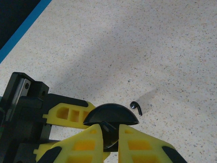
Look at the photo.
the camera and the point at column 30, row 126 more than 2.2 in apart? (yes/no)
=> yes
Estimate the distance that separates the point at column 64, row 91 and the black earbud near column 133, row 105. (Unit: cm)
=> about 18.4 cm
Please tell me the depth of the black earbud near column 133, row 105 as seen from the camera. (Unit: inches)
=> about 10.6 in
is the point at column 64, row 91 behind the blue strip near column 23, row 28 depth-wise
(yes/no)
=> no
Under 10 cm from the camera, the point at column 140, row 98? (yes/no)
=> no
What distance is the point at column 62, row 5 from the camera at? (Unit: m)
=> about 0.496 m
